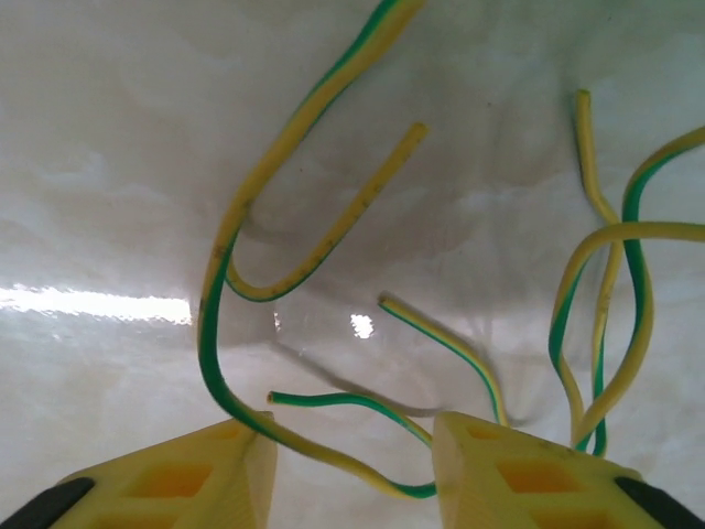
I'd like to know the distance between pixel x=98, y=485 and pixel x=668, y=486. (in cm)
Pixel x=98, y=485 and pixel x=668, y=486 are 20.0 cm apart.
Does pixel x=419, y=345 appear closer to the camera than pixel x=668, y=486 in this picture? True or false?
True
Depth reading at pixel x=40, y=283 (cm)?
The estimated depth of pixel x=40, y=283 from the camera is 9.6 cm.
Quick one: depth of pixel x=98, y=485 (cm)?
The range from the camera to pixel x=98, y=485 is 6.3 cm.
How far would I have to move to get from pixel x=419, y=345 to pixel x=305, y=272 in a straight line (cm)?
Straight-line distance, pixel x=419, y=345 to pixel x=305, y=272: 3.9 cm.
If you stretched a string from pixel x=54, y=100 straight to pixel x=40, y=283, how long would it be (cm)?
Pixel x=54, y=100 and pixel x=40, y=283 sit about 4.0 cm from each other.
Is pixel x=54, y=100 in excess of 5 cm from the lens? True or false?
True
